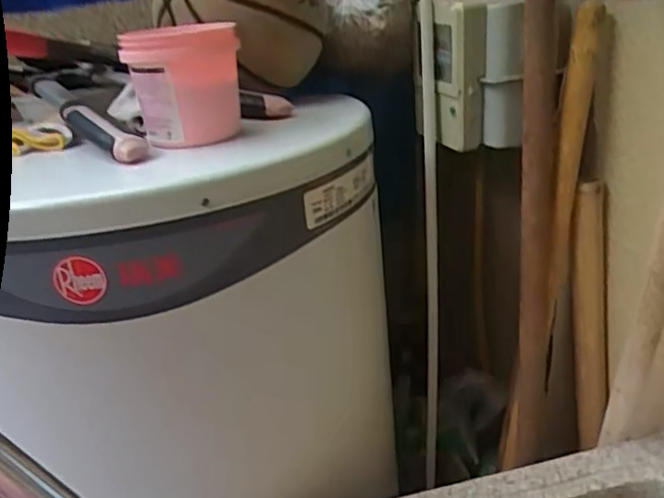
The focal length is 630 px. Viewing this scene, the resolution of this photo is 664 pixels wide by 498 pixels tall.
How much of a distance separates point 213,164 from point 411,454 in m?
0.709

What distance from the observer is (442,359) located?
4.062 ft

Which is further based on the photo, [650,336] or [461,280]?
[461,280]

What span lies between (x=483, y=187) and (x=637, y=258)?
0.264 metres

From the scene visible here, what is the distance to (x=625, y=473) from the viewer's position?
0.727 metres

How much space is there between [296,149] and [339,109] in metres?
0.189

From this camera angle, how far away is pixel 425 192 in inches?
42.29

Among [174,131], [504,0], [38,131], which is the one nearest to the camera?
[174,131]

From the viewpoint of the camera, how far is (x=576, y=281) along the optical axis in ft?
2.949

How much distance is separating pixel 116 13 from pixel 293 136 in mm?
533

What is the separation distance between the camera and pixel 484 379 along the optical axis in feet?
3.934

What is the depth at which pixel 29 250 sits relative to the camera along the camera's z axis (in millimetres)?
549

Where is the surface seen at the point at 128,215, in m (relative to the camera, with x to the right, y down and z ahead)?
(-0.175, -0.029, 0.540)

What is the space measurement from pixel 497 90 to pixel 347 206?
0.952 feet

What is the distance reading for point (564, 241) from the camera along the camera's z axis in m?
0.877

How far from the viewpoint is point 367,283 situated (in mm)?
836

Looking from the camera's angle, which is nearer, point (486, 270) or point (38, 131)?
point (38, 131)

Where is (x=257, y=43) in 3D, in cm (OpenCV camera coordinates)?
(-8.7, -24.0, 73.7)

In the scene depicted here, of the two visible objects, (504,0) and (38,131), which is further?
(504,0)

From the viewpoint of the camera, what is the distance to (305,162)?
1.988ft

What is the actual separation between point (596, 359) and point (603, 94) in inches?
14.87

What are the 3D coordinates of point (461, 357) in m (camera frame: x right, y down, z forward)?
(0.250, 0.210, 1.216)

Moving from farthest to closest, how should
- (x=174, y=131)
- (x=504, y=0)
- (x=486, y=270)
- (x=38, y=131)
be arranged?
1. (x=486, y=270)
2. (x=504, y=0)
3. (x=38, y=131)
4. (x=174, y=131)
